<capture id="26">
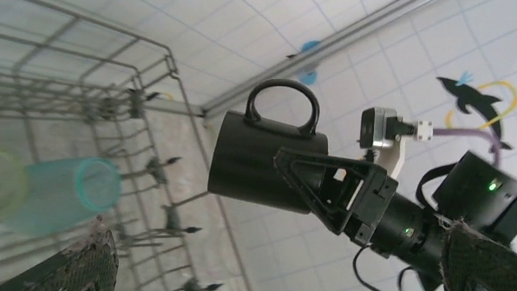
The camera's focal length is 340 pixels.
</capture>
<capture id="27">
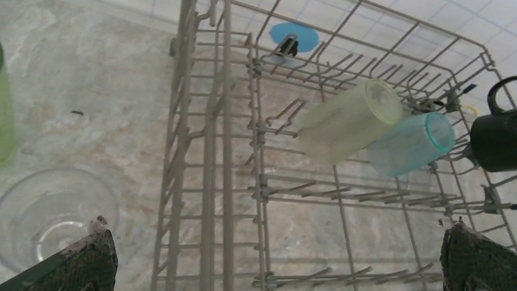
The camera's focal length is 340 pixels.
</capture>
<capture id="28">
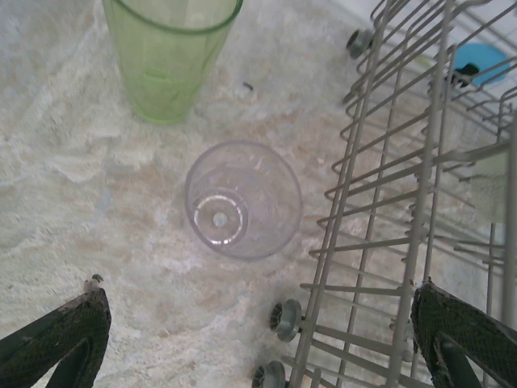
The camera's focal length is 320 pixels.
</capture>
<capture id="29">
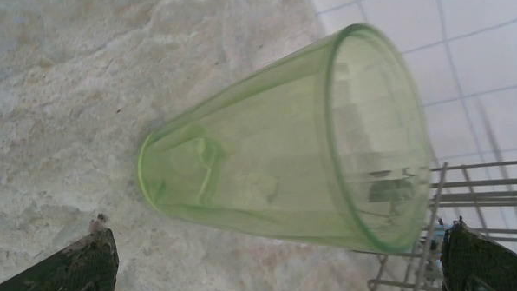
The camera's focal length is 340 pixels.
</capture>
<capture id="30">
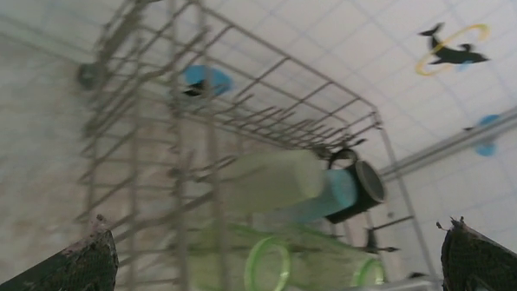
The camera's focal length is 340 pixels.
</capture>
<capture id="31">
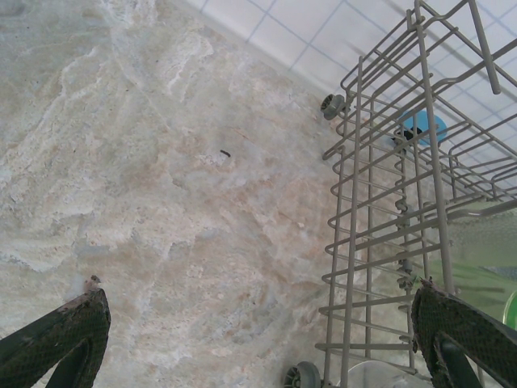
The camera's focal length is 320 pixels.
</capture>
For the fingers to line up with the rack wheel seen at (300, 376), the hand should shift 3.3cm right.
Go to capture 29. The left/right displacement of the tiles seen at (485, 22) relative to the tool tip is 20.2cm right.
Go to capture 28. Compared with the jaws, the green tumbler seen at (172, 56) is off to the left.
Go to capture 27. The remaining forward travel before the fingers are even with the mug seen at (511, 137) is 28.5cm.
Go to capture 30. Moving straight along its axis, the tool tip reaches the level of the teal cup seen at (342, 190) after 31.6cm.
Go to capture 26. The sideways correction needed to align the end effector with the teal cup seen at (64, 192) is 20.5cm left.
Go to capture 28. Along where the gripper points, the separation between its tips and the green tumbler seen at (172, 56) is 13.8cm.
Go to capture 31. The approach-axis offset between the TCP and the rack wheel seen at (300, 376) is 8.8cm.
